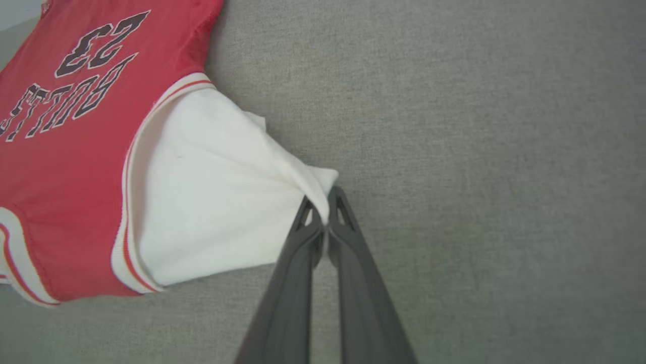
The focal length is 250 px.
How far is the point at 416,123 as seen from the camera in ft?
0.522

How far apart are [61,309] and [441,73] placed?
33.5cm

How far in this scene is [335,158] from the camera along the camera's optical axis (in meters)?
0.161

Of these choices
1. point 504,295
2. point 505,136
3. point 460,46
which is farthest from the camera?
point 460,46

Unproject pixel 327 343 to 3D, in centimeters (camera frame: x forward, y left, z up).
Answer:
(13.9, -0.3, -9.4)

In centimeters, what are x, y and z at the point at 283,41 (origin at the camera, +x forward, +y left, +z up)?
(20.0, 3.1, 11.3)

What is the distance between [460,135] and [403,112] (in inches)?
1.50

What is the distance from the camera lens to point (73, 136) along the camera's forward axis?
0.652ft

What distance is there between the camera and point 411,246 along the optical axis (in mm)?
141

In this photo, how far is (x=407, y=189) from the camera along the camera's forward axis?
5.87 inches

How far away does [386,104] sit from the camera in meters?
0.166

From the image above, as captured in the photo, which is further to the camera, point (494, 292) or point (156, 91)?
point (156, 91)

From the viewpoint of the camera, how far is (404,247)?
14.2cm

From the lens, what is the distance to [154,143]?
6.11 inches

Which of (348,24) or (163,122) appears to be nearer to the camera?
(163,122)

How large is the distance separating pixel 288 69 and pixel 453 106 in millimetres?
121

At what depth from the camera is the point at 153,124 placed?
156 mm

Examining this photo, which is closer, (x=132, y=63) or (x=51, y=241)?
(x=51, y=241)

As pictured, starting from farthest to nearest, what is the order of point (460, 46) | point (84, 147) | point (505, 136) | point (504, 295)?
point (84, 147) → point (460, 46) → point (505, 136) → point (504, 295)

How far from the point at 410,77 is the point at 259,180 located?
124 mm

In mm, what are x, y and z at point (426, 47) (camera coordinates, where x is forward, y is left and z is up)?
(175, -76, 95)

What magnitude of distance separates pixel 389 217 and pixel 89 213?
0.717 ft

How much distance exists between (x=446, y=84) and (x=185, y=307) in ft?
0.751
